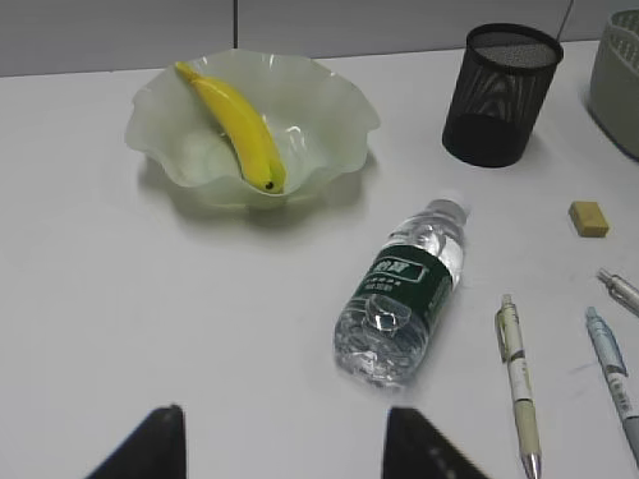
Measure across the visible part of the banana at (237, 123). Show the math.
Real span ≈ 3.6 cm
Opposite edges: (222, 133), (257, 111)
Apparent span = sqrt((257 - 222)^2 + (133 - 111)^2) = 41 px
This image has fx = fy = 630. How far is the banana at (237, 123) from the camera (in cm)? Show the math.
Distance = focal length * real span / apparent span = 630 * 3.6 / 41 = 55.3 cm
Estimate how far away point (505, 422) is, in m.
0.398
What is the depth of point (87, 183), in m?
0.543
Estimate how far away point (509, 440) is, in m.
0.390
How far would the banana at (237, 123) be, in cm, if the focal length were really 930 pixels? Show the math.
Distance = focal length * real span / apparent span = 930 * 3.6 / 41 = 81.7 cm
